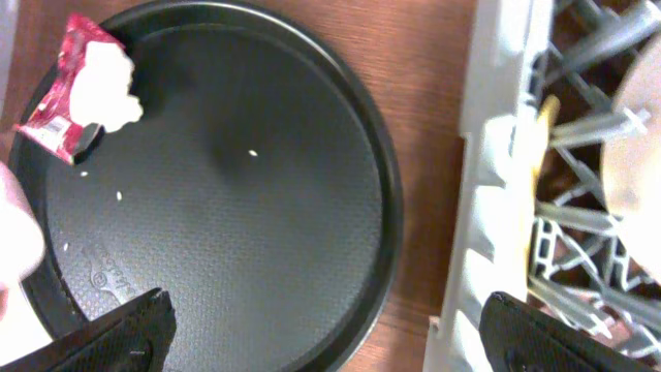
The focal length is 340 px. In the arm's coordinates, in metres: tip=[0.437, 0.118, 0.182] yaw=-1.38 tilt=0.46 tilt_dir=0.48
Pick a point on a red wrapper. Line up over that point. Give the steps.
Red wrapper: pixel (63, 137)
Where the gripper would land: (360, 230)
Gap right in the picture ≈ -0.267 m
Gap up in the picture ≈ 0.078 m
Picture right, in the arm's axes = (cos(yaw), sin(yaw)) = (cos(-1.38), sin(-1.38)) = (0.190, -0.982)
Picture up, in the arm's axes = (-sin(yaw), cos(yaw)) = (0.982, 0.190)
Move = gap right × picture right + gap up × picture up = -0.267 × (0.190, -0.982) + 0.078 × (0.982, 0.190) = (0.026, 0.277) m
New position = tip + move = (0.437, 0.118) + (0.026, 0.277) = (0.463, 0.395) m
Distance to move = √(0.026² + 0.277²) = 0.278 m
Lined up before the move (within 0.02 m)? 0.278 ≥ 0.02, so no
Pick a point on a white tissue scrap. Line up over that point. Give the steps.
White tissue scrap: pixel (104, 104)
Where the gripper would land: (360, 230)
Gap right in the picture ≈ -0.213 m
Gap up in the picture ≈ 0.102 m
Picture right, in the arm's axes = (cos(yaw), sin(yaw)) = (cos(-1.38), sin(-1.38)) = (0.190, -0.982)
Picture up, in the arm's axes = (-sin(yaw), cos(yaw)) = (0.982, 0.190)
Move = gap right × picture right + gap up × picture up = -0.213 × (0.190, -0.982) + 0.102 × (0.982, 0.190) = (0.060, 0.229) m
New position = tip + move = (0.437, 0.118) + (0.060, 0.229) = (0.497, 0.347) m
Distance to move = √(0.060² + 0.229²) = 0.237 m
Lined up before the move (within 0.02 m)? 0.237 ≥ 0.02, so no
